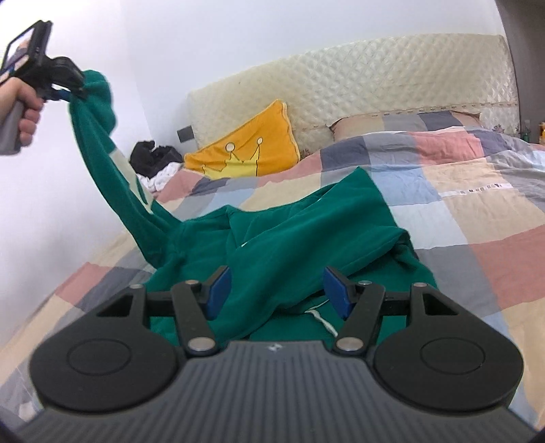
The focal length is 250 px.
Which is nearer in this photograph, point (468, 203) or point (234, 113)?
point (468, 203)

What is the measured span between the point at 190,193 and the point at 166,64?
99.8cm

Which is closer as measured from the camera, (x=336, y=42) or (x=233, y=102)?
(x=336, y=42)

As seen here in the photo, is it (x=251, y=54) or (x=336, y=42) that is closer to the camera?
(x=336, y=42)

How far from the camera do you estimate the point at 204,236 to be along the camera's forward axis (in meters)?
0.601

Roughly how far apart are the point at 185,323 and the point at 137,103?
1.934 meters

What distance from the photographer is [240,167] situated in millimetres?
1083

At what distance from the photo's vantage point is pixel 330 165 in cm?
82.6

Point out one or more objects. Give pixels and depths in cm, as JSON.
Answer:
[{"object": "checked pillow", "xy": [409, 119], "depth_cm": 88.9}, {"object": "white drawstring", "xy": [319, 318], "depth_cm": 29.1}, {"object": "quilted cream headboard", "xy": [357, 78], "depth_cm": 98.6}, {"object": "large green garment", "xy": [289, 245], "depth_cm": 35.5}, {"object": "yellow crown cushion", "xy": [252, 146], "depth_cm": 111.5}]

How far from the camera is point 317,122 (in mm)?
1120

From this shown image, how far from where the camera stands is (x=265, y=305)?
316 mm

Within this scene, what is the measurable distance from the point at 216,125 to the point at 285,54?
0.537 m

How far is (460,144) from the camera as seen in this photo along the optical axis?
636 mm

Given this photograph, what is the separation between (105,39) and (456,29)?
2.107 meters

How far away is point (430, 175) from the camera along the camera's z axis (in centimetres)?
63.7

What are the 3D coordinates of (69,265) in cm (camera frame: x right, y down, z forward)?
(-115.3, 29.6, 103.4)

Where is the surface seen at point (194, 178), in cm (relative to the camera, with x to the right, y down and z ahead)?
(-37.2, -15.2, 108.9)

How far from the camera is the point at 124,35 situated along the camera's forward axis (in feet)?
4.193
